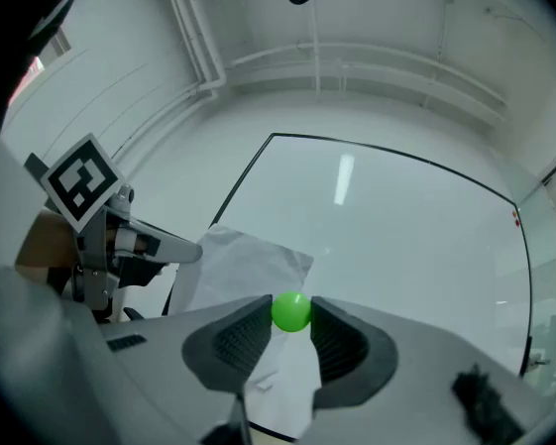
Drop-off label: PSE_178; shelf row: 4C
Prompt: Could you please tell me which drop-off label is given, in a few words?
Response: The label is PSE_178.

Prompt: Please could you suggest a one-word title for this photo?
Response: Robotics

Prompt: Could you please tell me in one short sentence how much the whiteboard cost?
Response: I'm sorry, but I can't tell the whiteboard's price from a photo.

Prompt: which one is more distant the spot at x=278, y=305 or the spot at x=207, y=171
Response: The spot at x=207, y=171

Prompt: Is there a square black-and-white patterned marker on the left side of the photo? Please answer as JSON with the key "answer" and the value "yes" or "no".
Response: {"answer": "yes"}

